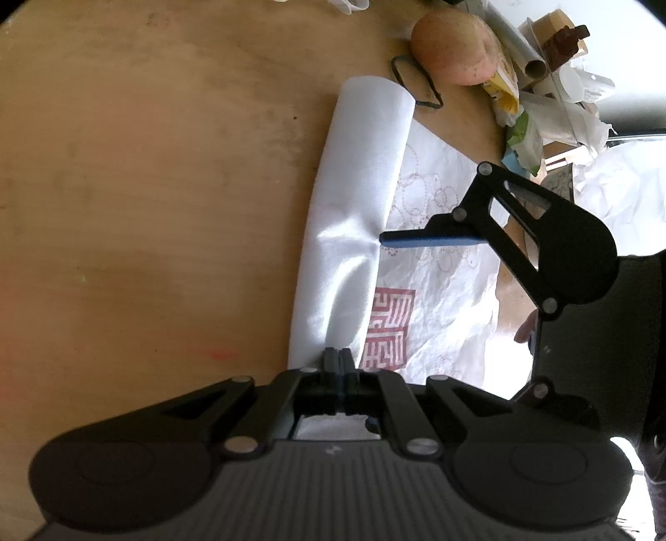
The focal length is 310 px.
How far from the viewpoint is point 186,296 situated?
0.13 m

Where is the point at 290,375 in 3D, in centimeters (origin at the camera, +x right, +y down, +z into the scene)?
(-1.3, 3.2, 10.1)

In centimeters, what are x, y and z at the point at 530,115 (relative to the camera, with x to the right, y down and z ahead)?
(30.0, -24.8, 34.1)

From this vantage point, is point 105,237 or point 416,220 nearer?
point 105,237

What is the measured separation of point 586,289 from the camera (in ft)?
0.37

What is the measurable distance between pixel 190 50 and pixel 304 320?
0.16 m

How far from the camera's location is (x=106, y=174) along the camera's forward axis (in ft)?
0.35

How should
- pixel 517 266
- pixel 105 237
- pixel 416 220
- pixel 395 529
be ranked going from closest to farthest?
pixel 395 529, pixel 105 237, pixel 517 266, pixel 416 220

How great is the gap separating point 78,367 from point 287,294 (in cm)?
11.6

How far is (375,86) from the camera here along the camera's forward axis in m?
0.15

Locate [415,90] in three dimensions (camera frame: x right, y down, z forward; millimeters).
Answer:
(77, -172, 234)

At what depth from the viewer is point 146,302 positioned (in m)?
0.12

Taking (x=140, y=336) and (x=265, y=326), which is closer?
(x=140, y=336)

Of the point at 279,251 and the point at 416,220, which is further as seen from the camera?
the point at 416,220

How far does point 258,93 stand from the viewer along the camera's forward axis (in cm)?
14.9

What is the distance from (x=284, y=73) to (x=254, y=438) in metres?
0.19

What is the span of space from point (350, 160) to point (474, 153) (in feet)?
0.69

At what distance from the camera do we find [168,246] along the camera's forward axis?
0.416 feet

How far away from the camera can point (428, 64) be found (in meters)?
0.22

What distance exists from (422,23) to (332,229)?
0.23m

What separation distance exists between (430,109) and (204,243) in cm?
23.5

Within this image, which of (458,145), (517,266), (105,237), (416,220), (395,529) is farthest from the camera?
(458,145)

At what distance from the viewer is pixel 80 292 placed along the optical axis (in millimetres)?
102
